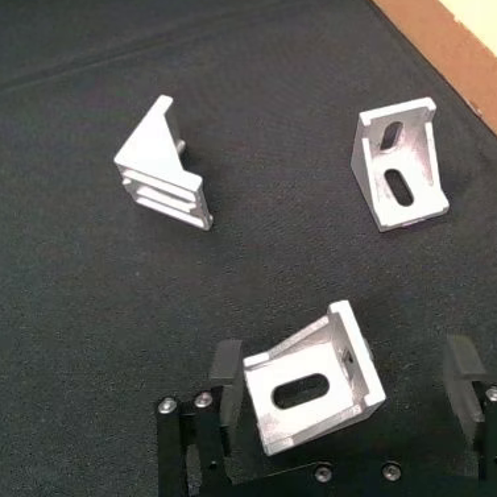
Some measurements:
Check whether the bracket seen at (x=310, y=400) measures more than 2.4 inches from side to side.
Nope
